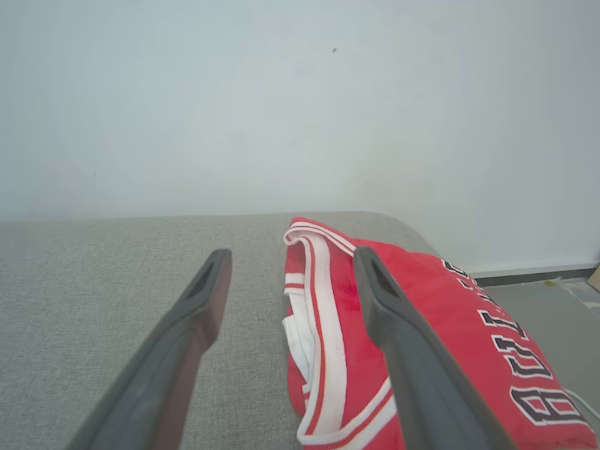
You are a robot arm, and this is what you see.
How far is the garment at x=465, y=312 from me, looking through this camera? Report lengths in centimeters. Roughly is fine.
22 cm
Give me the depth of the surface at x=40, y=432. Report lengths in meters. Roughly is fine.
0.17 m
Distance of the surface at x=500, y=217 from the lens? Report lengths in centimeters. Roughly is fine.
72 cm
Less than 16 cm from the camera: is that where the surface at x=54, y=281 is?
nope
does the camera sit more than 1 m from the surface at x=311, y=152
nope
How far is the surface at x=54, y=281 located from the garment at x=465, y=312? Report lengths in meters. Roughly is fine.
0.35 m
